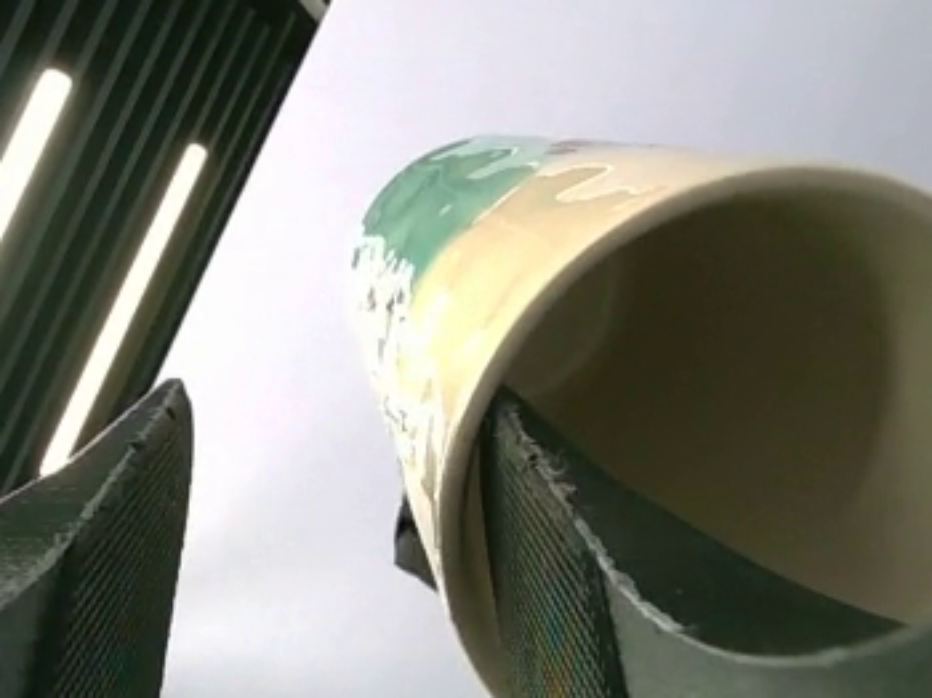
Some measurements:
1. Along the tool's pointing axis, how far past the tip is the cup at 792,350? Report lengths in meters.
0.030 m
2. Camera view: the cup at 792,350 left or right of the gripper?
Right
